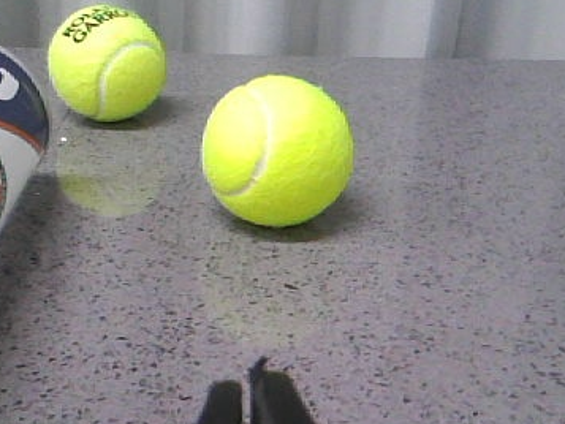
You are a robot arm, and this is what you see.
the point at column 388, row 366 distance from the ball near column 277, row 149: 10.2 centimeters
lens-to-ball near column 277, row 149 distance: 31.8 centimeters
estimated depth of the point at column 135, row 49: 44.0 centimeters
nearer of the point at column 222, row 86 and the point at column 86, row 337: The point at column 86, row 337
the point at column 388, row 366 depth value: 26.2 centimeters
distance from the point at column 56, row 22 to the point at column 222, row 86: 18.2 centimeters
